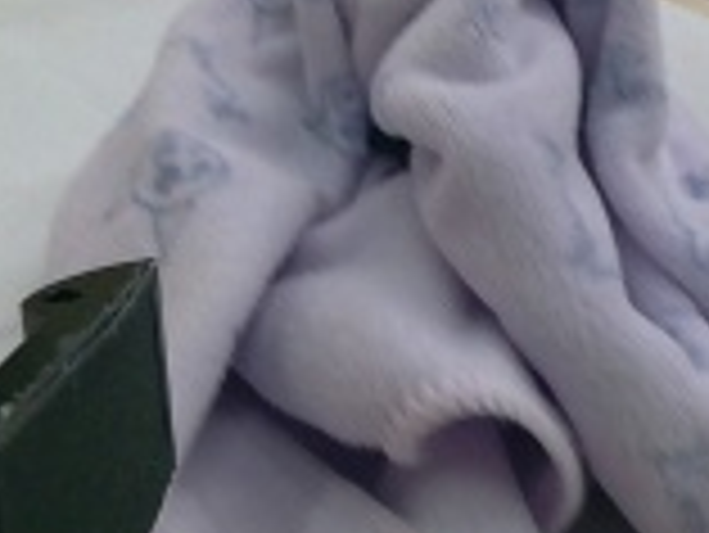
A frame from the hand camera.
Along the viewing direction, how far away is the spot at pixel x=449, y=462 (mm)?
160 millimetres

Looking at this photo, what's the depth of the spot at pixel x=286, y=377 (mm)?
172 millimetres

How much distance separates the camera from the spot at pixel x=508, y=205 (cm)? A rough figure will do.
16 centimetres

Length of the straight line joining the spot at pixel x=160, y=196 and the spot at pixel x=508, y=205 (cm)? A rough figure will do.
7 centimetres

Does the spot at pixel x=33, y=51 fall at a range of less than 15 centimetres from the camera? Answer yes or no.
no

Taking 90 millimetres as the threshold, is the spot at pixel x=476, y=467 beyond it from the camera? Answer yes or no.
yes

